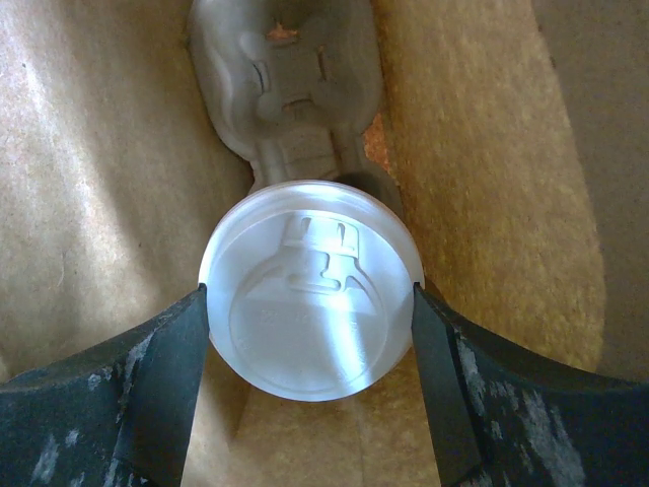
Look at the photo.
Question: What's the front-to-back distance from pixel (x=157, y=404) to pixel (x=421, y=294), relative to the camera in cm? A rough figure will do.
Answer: It's 4 centimeters farther away.

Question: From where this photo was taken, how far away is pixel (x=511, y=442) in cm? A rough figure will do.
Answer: 6 centimeters.

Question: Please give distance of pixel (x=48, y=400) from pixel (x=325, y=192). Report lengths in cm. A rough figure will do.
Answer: Approximately 10 centimeters.

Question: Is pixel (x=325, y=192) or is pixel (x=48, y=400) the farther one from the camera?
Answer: The farther one is pixel (x=325, y=192).

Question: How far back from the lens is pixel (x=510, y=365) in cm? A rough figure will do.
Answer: 8 centimeters, roughly.

